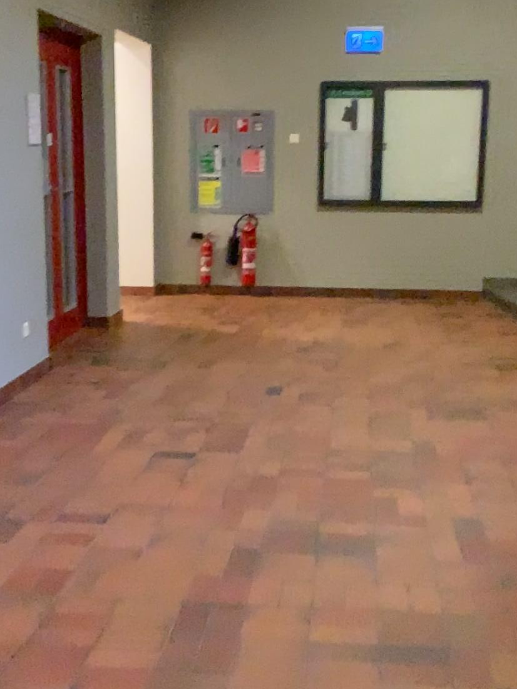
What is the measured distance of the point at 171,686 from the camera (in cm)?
268

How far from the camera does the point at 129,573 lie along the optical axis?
3382 millimetres

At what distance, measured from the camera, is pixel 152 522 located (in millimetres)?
3845

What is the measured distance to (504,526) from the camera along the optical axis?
12.6ft

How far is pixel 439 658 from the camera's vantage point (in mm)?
2845

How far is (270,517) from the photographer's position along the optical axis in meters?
3.91

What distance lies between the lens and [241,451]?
4.74 metres

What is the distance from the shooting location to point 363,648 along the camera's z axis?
9.52 ft
